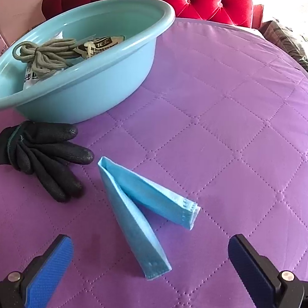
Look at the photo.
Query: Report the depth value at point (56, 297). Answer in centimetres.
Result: Roughly 12.2 centimetres.
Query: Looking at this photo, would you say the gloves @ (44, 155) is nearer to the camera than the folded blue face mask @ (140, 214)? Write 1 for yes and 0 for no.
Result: 0
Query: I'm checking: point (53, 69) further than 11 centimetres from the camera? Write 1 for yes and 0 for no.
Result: 1
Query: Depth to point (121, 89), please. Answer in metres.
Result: It's roughly 0.194 metres from the lens.
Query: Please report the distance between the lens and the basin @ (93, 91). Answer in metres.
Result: It's about 0.166 metres away.
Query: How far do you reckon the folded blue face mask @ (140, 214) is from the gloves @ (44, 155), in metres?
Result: approx 0.119 metres
